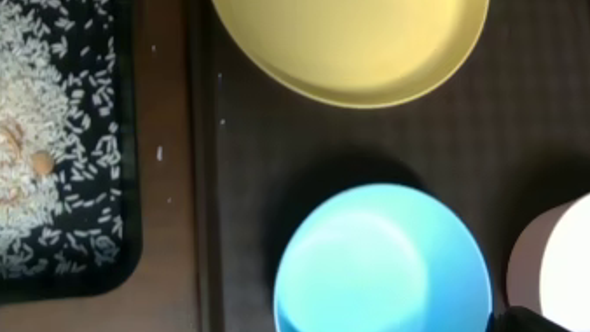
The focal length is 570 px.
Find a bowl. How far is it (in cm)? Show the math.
Pixel: (381, 280)
Opposite edges: (274, 304), (491, 304)
Span in the image = 491 - 274 = 217 px
Actual span ≈ 11.5 cm
Distance = focal length · actual span / span in the image = 570 · 11.5 / 217 = 30.2 cm
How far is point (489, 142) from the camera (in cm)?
36.5
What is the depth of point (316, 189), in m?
0.337
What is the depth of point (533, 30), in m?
0.384
